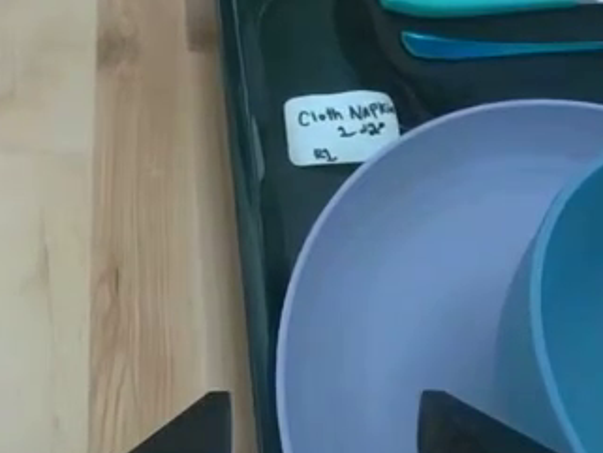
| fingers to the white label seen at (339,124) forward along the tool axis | 7 inches |
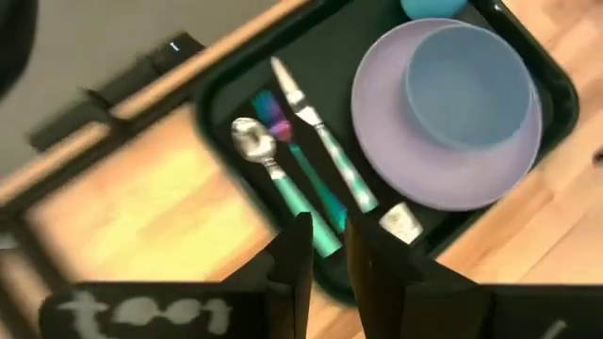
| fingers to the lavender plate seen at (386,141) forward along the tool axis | 12 inches |
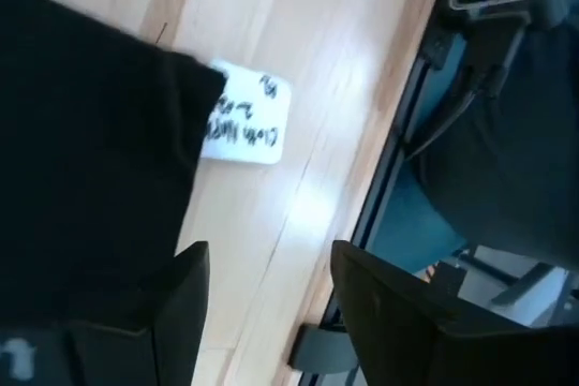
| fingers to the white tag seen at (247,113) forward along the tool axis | 2 inches |
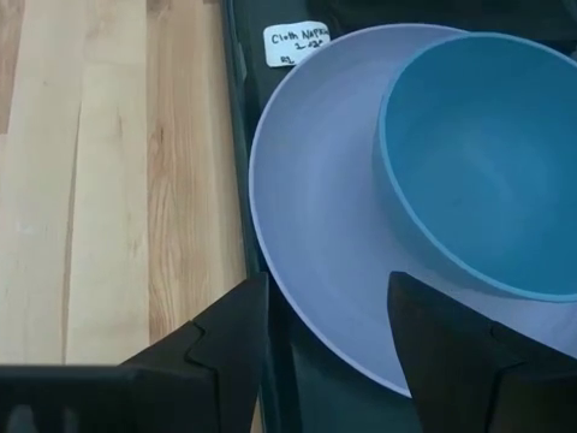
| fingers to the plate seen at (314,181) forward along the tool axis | 6 inches |
